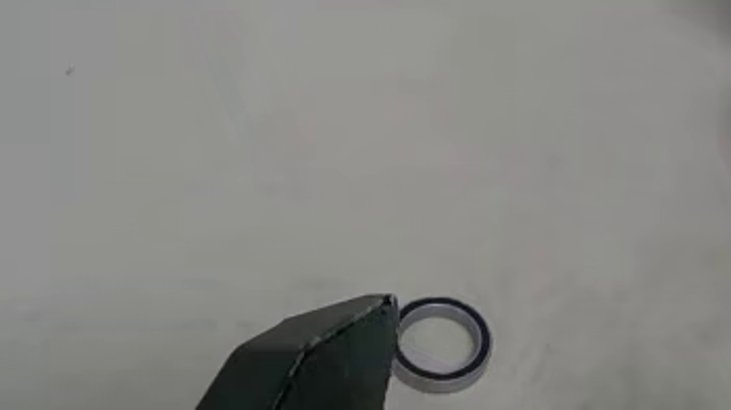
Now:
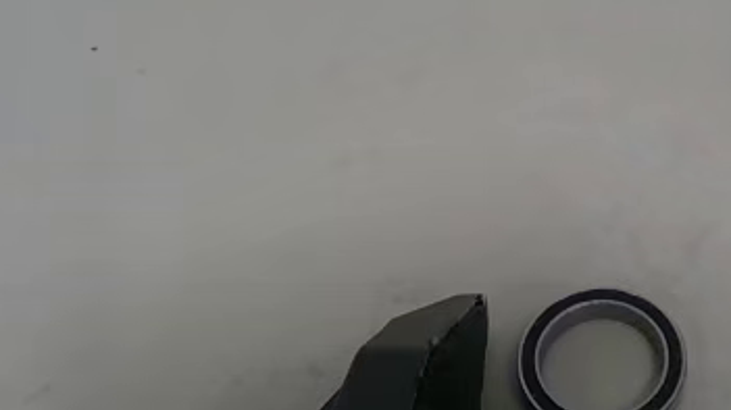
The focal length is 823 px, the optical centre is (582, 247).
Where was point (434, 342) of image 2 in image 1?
on the gripper
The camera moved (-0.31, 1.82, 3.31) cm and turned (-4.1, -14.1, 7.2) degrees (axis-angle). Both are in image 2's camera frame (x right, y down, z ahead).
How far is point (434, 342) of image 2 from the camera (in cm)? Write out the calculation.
Same point in image 1: it moves with the camera, so can't triangulate
Estimated depth ≈ 7.9 cm
